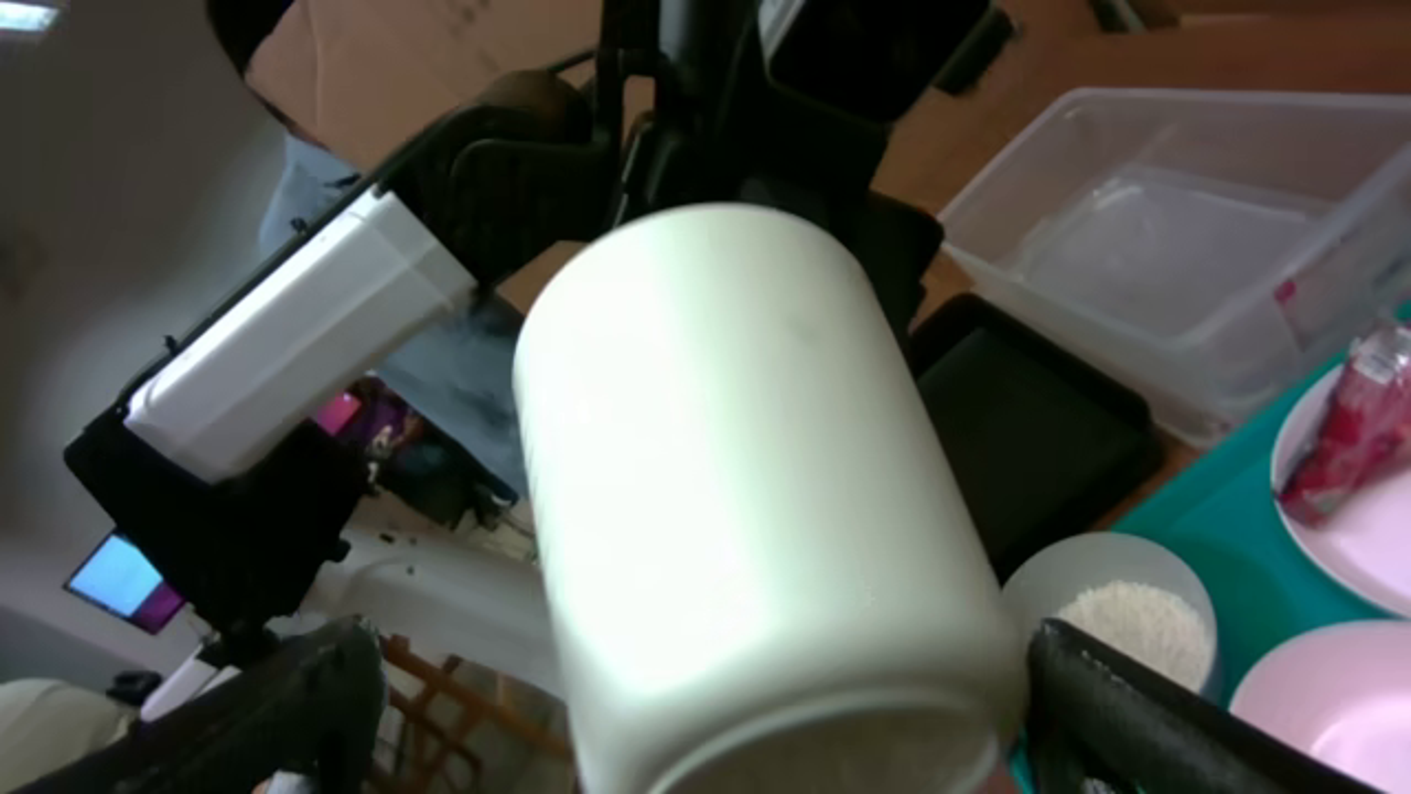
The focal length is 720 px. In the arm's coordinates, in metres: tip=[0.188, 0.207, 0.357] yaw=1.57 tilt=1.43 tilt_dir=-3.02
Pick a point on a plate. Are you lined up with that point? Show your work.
Plate: pixel (1354, 548)
Where the gripper would land if lowered vertically: (697, 657)
Offset right in the image ~ 0.129 m
Offset up in the image ~ 0.194 m
Image right, in the arm's axes = (cos(yaw), sin(yaw)) = (cos(1.57), sin(1.57)) = (0.001, 1.000)
Image up, in the arm's axes = (-sin(yaw), cos(yaw)) = (-1.000, 0.001)
Move = offset right * image right + offset up * image up = 0.129 * (0.001, 1.000) + 0.194 * (-1.000, 0.001) = (-0.194, 0.129) m
New position = tip + move = (0.188, 0.207) + (-0.194, 0.129) = (-0.006, 0.336) m
Distance to move = sqrt((-0.194)**2 + 0.129**2) = 0.233 m
Lined up (within 0.02 m)? 0.233 >= 0.02, so no
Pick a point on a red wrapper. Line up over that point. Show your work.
Red wrapper: pixel (1363, 428)
Where the gripper would land if lowered vertically: (697, 657)
Offset right in the image ~ 0.168 m
Offset up in the image ~ 0.236 m
Image right, in the arm's axes = (cos(yaw), sin(yaw)) = (cos(1.57), sin(1.57)) = (0.001, 1.000)
Image up, in the arm's axes = (-sin(yaw), cos(yaw)) = (-1.000, 0.001)
Move = offset right * image right + offset up * image up = 0.168 * (0.001, 1.000) + 0.236 * (-1.000, 0.001) = (-0.236, 0.168) m
New position = tip + move = (0.188, 0.207) + (-0.236, 0.168) = (-0.048, 0.375) m
Distance to move = sqrt((-0.236)**2 + 0.168**2) = 0.290 m
Lined up before the move (within 0.02 m)? 0.290 >= 0.02, so no
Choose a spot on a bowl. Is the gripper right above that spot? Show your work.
Bowl: pixel (1090, 561)
Where the gripper would land if lowered vertically: (697, 657)
Offset right in the image ~ 0.018 m
Offset up in the image ~ 0.237 m
Image right, in the arm's axes = (cos(yaw), sin(yaw)) = (cos(1.57), sin(1.57)) = (0.001, 1.000)
Image up, in the arm's axes = (-sin(yaw), cos(yaw)) = (-1.000, 0.001)
Move = offset right * image right + offset up * image up = 0.018 * (0.001, 1.000) + 0.237 * (-1.000, 0.001) = (-0.237, 0.018) m
New position = tip + move = (0.188, 0.207) + (-0.237, 0.018) = (-0.049, 0.225) m
Distance to move = sqrt((-0.237)**2 + 0.018**2) = 0.238 m
Lined up (within 0.02 m)? 0.238 >= 0.02, so no
